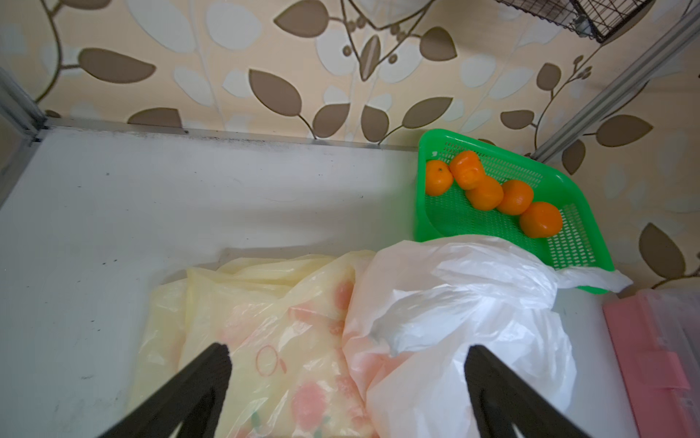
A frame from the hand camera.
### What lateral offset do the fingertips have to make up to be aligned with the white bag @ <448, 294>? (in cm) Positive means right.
8.7

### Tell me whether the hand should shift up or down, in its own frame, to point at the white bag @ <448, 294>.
down

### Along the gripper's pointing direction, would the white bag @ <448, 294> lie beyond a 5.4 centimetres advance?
yes

